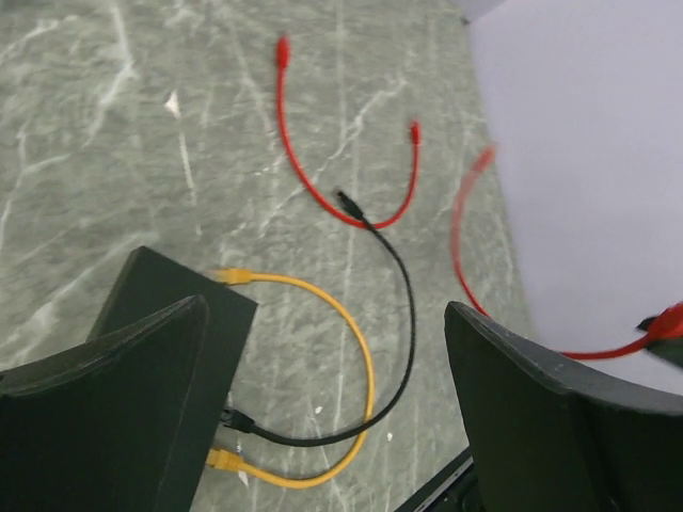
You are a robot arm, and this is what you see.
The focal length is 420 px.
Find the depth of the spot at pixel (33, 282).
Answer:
Roughly 26 cm.
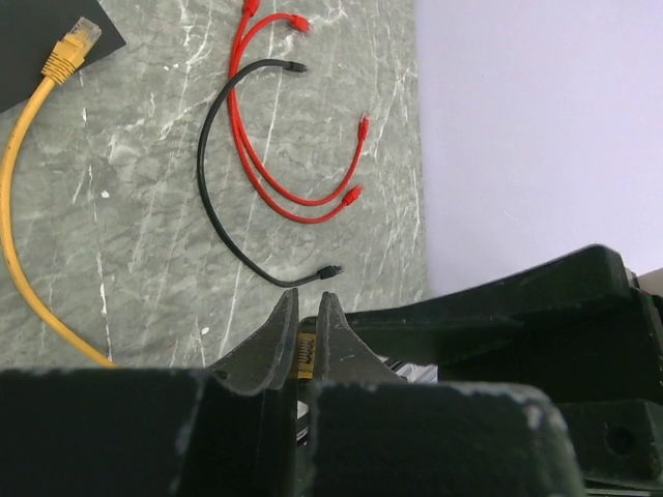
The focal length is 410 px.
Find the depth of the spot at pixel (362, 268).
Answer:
Roughly 58 cm.
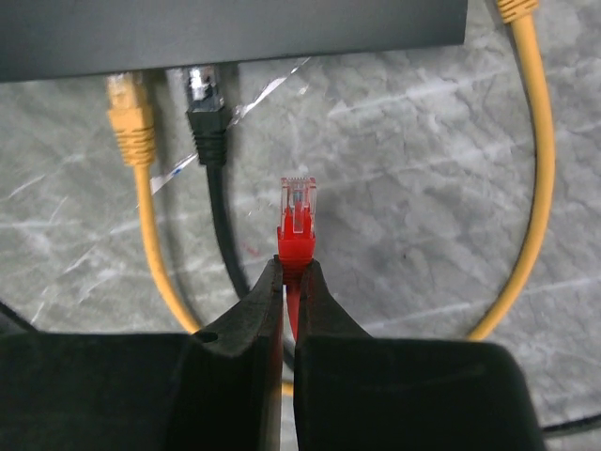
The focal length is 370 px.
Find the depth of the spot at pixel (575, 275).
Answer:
Roughly 17 cm.
